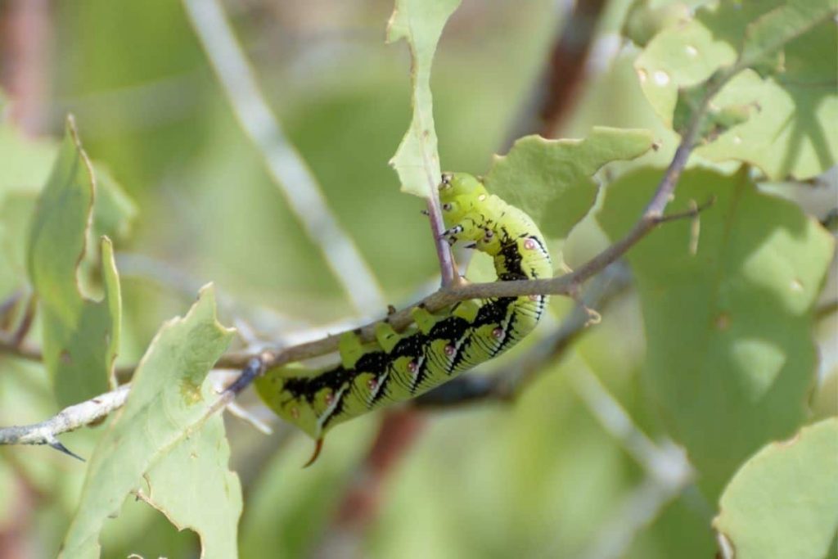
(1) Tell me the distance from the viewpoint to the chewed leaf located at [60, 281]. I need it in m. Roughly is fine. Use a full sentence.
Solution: Relative to the camera, the chewed leaf located at [60, 281] sits at a depth of 0.29 metres.
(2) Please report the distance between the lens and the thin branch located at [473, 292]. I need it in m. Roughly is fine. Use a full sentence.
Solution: Measured from the camera, the thin branch located at [473, 292] is 0.25 metres away.
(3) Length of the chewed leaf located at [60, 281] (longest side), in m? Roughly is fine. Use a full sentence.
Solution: The length of the chewed leaf located at [60, 281] is about 0.05 metres.
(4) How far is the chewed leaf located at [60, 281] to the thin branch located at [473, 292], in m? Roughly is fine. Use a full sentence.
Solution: As the crow flies, the chewed leaf located at [60, 281] to the thin branch located at [473, 292] is 0.09 metres.
